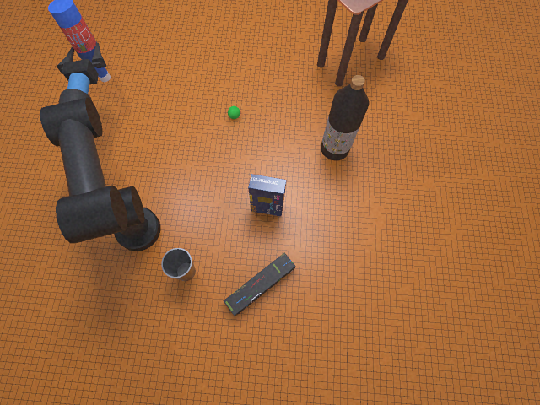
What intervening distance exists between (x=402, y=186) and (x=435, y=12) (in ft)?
2.316

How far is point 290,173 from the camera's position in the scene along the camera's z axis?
1.122 meters

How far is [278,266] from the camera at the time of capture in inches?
38.84

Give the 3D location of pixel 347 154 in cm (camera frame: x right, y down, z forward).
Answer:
(23.0, -14.3, 113.3)

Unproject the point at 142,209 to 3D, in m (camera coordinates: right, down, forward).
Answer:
(-0.317, 0.018, 0.930)

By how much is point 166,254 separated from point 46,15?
3.453ft

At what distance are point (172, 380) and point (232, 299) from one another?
240 mm

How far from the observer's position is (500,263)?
1031 mm

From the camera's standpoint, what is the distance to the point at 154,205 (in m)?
1.081

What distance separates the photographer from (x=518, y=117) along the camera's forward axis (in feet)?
3.929

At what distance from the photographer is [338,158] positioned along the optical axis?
1124 mm

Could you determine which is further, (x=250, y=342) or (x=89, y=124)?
(x=250, y=342)

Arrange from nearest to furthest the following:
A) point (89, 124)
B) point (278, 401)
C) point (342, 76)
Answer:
point (89, 124) < point (278, 401) < point (342, 76)

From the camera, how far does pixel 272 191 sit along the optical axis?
916 millimetres

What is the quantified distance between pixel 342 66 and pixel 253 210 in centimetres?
51.7

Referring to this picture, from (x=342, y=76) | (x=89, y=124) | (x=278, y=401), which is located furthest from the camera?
(x=342, y=76)

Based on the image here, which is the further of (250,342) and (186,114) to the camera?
(186,114)

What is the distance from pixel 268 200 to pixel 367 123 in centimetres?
44.5

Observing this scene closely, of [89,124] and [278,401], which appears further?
[278,401]

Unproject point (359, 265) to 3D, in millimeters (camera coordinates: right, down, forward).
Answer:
(240, 170, 1025)

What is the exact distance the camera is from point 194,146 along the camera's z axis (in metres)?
1.151

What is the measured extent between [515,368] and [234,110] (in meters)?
1.015

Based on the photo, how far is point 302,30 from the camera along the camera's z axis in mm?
1319
